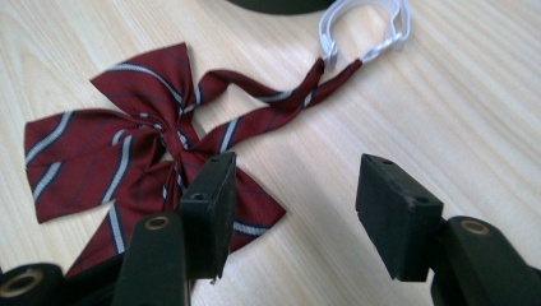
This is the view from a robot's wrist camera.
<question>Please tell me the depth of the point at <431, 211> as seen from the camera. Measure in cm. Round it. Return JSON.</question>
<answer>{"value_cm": 7}</answer>
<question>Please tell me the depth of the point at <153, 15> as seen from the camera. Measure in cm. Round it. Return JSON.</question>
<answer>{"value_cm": 19}</answer>
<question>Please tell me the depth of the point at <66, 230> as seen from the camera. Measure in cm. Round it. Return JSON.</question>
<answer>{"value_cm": 16}</answer>
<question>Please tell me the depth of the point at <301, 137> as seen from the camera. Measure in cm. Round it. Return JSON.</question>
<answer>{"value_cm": 16}</answer>
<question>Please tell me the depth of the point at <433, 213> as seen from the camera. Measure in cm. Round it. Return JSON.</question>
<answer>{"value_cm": 7}</answer>
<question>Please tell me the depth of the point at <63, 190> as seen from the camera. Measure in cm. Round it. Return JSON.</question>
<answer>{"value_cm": 16}</answer>
